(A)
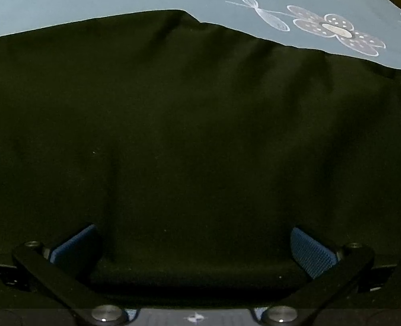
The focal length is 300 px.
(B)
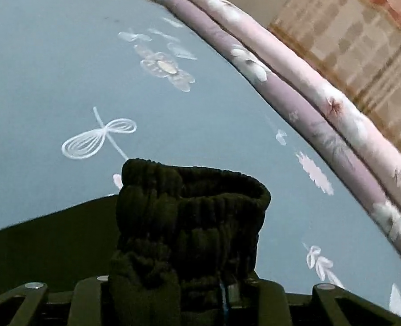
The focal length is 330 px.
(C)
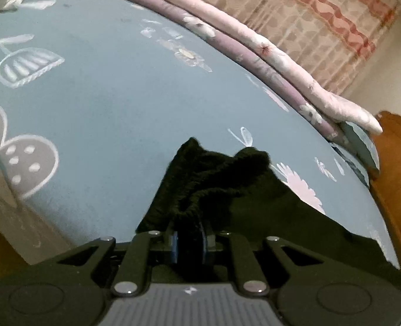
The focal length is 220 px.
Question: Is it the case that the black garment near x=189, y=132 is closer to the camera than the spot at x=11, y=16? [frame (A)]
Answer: Yes

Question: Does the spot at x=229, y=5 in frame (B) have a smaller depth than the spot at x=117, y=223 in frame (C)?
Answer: No

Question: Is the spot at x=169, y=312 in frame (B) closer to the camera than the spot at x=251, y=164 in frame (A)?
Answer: Yes

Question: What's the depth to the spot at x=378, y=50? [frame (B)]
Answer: Around 2164mm

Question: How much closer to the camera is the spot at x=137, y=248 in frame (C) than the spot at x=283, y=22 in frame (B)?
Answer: 2513mm

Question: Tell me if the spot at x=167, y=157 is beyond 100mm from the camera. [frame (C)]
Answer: Yes

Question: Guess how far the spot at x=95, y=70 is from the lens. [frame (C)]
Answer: Around 269mm

